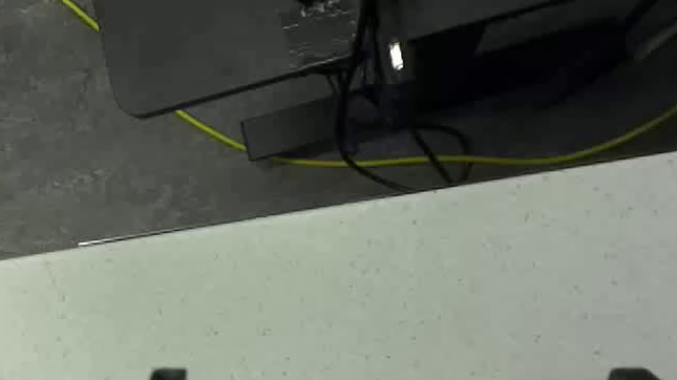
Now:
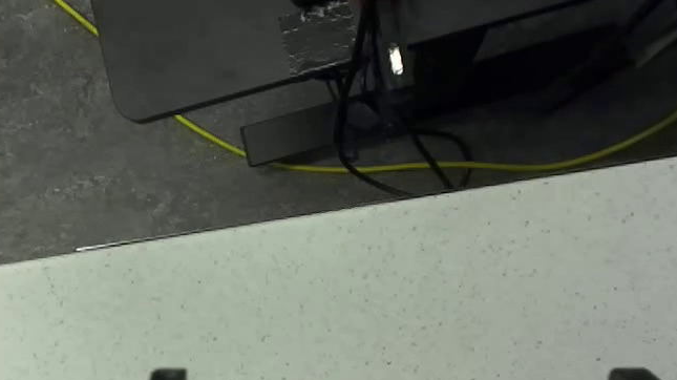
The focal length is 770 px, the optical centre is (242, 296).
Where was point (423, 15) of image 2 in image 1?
[424, 10]
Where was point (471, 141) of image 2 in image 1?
[471, 135]
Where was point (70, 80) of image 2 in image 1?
[70, 74]
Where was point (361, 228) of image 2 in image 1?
[361, 223]
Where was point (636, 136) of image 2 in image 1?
[636, 130]
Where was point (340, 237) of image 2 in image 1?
[340, 232]
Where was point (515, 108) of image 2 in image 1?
[515, 102]
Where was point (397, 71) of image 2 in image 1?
[397, 66]
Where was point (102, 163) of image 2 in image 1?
[102, 157]
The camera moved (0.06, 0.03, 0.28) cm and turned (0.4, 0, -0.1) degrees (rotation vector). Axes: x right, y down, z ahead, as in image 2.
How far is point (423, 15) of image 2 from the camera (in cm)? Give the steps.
Same point in image 1: (424, 10)
Lens distortion: small
With the camera's turn undone = (424, 10) rotated by (-0.4, 0, 0.1) degrees = (424, 16)
Parallax in x = 424 - 423 = 1 px, too small to triangulate
Depth by eye ≈ 51.1 cm
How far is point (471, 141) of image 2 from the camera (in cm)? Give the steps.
Same point in image 1: (471, 135)
Lens distortion: small
With the camera's turn undone = (471, 135) rotated by (-0.4, 0, 0.1) degrees = (471, 141)
Parallax in x = 471 - 471 = 0 px, too small to triangulate
Depth by eye ≈ 132.4 cm
